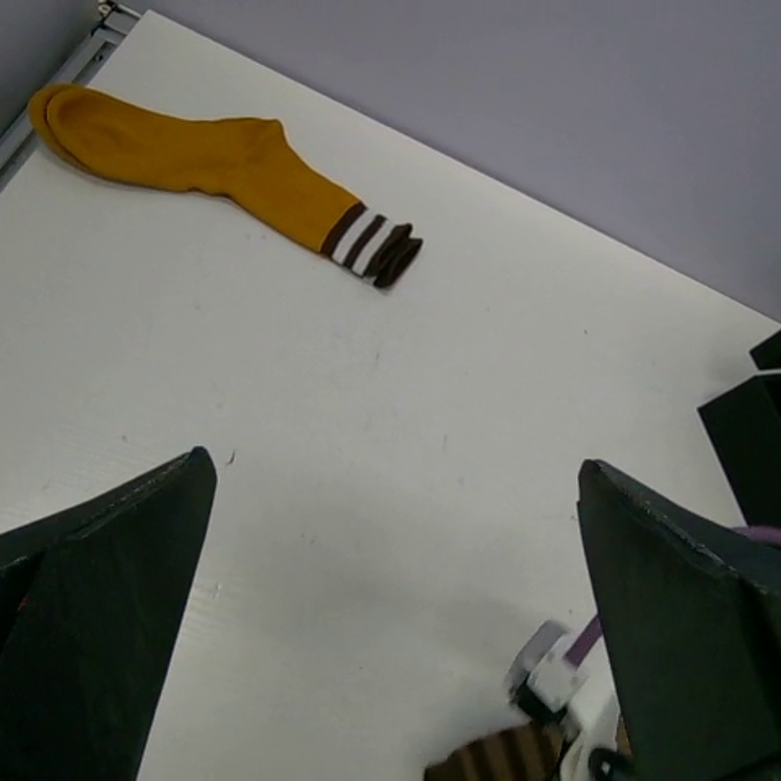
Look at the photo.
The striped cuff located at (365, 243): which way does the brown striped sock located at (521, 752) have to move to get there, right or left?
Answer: left
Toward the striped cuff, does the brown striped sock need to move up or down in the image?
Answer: up
